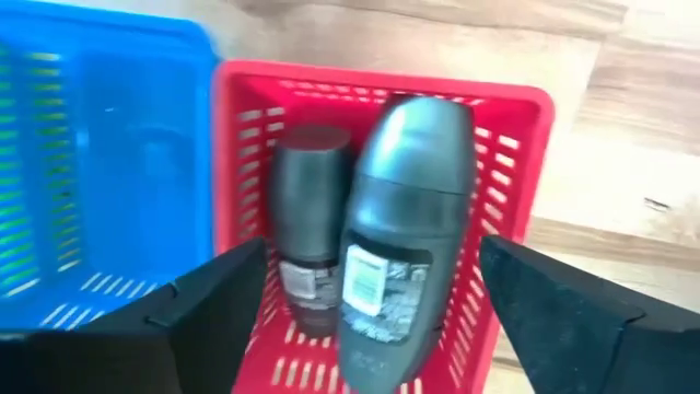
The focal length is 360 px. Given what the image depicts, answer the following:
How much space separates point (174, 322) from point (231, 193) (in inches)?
3.20

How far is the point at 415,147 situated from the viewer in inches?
4.61

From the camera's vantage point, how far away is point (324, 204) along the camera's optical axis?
0.143 meters

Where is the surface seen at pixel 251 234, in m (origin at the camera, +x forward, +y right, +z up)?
(0.157, -0.043, -0.017)

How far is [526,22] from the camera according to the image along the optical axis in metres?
0.158

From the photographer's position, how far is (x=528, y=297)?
0.084m

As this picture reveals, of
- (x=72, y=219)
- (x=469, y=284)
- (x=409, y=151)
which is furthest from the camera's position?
(x=72, y=219)

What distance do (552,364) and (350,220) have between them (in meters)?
0.075

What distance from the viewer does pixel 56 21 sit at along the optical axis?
0.412 ft

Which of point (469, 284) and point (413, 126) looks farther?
point (469, 284)

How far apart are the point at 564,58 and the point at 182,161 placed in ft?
0.638

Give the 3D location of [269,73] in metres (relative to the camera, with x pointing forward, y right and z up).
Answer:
(0.118, -0.026, 0.040)

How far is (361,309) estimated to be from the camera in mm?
131

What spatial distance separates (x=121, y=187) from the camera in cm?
19.7

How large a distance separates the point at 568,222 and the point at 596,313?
0.447 ft

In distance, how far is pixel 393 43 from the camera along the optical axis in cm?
16.6

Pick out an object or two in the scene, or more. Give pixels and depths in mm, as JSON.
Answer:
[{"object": "red tray", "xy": [514, 164], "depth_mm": 128}]

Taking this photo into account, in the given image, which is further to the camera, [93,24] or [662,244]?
[662,244]
